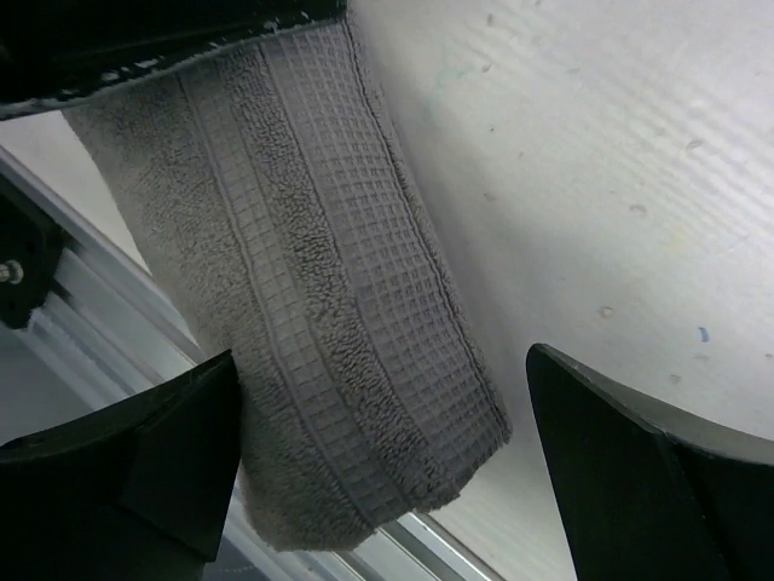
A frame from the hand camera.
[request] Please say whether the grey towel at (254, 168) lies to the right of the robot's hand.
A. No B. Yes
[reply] A. No
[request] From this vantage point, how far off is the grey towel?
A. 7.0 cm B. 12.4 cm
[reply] B. 12.4 cm
